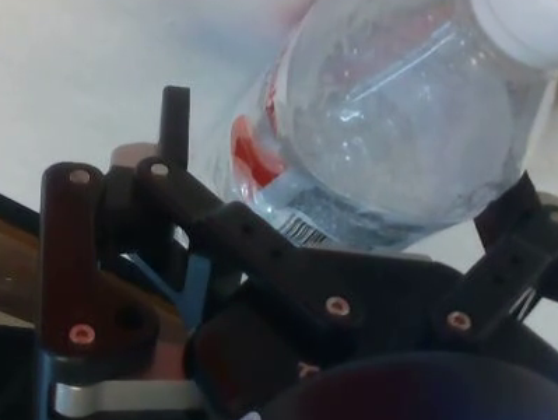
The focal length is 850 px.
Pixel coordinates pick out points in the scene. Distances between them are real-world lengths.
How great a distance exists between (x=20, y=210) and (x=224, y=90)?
488 mm

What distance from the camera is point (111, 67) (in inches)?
12.24

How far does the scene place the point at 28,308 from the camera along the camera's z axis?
1.117m

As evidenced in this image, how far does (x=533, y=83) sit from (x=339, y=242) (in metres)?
0.079

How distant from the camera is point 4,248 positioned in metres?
0.805

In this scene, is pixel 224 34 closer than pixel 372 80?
No

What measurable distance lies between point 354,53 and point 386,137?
21 millimetres

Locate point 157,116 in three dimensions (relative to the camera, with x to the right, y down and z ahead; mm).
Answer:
(-49, -38, 344)

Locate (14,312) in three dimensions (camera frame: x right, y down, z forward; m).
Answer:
(-0.376, 0.146, 1.189)

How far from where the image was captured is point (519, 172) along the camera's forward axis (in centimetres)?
20.3

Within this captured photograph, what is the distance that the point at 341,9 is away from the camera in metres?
0.204

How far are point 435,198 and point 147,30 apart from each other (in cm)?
12.2

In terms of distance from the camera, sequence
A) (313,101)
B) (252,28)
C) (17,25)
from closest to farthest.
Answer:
(313,101)
(252,28)
(17,25)

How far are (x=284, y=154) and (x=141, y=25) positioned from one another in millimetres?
88

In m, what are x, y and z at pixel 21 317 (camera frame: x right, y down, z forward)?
(-0.375, 0.156, 1.221)

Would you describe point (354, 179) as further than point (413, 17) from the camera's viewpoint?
Yes

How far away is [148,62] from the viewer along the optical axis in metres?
0.301

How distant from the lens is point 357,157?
206 mm

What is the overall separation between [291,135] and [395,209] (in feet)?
0.104

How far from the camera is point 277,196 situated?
0.236 m

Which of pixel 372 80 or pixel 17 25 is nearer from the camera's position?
pixel 372 80

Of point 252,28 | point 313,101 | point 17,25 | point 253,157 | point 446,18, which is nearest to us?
point 446,18

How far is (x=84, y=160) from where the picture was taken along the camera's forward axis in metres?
0.410
